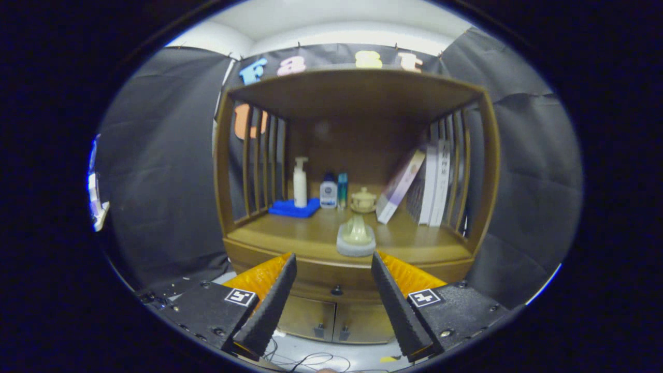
est. distance the slim teal bottle seen at (342, 190) to the white pump bottle seen at (300, 182) (cm): 14.8
lens-to-slim teal bottle seen at (342, 190) distance (cm): 57.7
distance camera to the spot at pixel (255, 172) (cm): 43.7
measured depth of the white pump bottle seen at (300, 182) (cm): 54.6
the blue cloth seen at (294, 209) distance from lens (cm): 49.3
camera depth of the small cream lidded jar seen at (363, 200) (cm): 52.0
camera range to the spot at pixel (421, 177) (cm): 42.6
the spot at pixel (337, 253) z distance from camera (cm): 29.3
